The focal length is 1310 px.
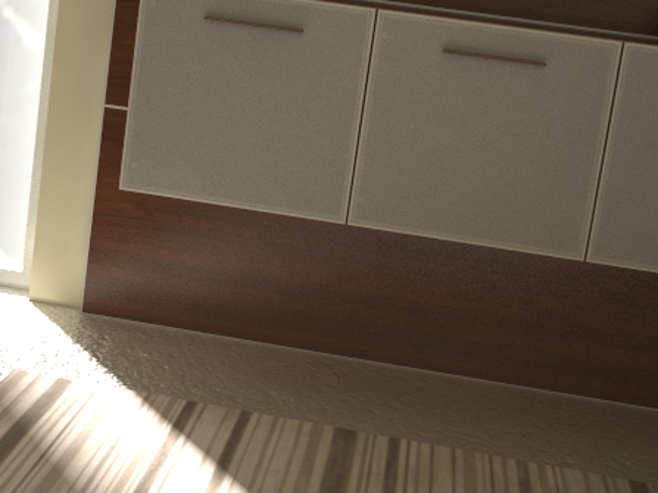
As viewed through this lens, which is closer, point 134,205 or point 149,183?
point 149,183

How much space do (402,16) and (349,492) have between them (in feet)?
3.91

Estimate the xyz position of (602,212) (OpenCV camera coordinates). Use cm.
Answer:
(69, -9, 338)

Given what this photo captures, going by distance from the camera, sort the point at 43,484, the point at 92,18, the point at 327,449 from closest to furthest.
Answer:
1. the point at 43,484
2. the point at 327,449
3. the point at 92,18

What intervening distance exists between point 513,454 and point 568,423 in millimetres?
345

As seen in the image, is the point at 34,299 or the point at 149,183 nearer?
the point at 149,183

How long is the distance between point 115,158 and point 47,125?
24cm

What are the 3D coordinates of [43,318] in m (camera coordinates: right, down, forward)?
(-0.84, 0.21, 3.81)

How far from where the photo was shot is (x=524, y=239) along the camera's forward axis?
134 inches

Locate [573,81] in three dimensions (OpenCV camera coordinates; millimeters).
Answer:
(612, -415, 3309)

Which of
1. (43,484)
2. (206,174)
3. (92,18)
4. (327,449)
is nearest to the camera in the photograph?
(43,484)

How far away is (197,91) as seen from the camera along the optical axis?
3.39 meters

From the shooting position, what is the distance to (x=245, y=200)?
3442 millimetres

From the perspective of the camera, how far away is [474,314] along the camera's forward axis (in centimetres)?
381

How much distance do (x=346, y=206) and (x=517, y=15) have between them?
0.74 meters

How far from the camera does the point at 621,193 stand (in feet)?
11.0

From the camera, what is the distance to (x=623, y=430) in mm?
3623

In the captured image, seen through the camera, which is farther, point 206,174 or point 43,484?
point 206,174

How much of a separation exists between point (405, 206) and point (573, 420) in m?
0.77

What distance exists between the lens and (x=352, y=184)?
3428 millimetres

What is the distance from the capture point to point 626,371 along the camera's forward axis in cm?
382

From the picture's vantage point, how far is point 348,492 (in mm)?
2936

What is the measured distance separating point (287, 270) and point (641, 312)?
1.01 m
